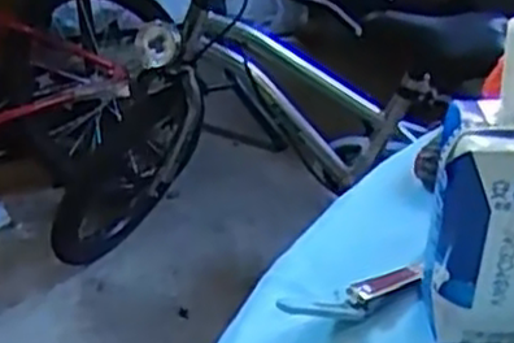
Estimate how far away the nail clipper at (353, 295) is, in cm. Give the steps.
Opposite edges: (279, 308), (422, 270)
True size ~ 6.8 cm
Size in the image = sqrt((422 - 279)**2 + (308 - 270)**2) = 148 px
Focal length ~ 900 px
Depth = focal length * true size / size in the image = 900 * 6.8 / 148 = 41.4 cm
